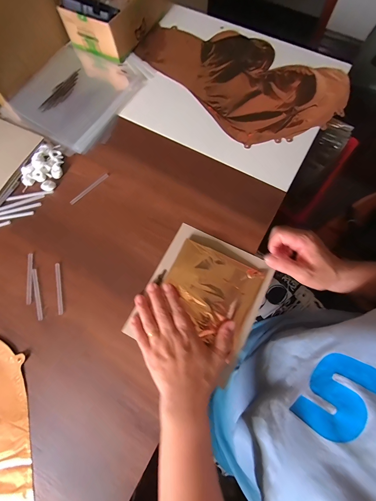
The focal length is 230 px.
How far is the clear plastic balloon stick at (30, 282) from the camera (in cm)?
36.6
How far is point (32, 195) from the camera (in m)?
0.409
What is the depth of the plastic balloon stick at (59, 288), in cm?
36.3
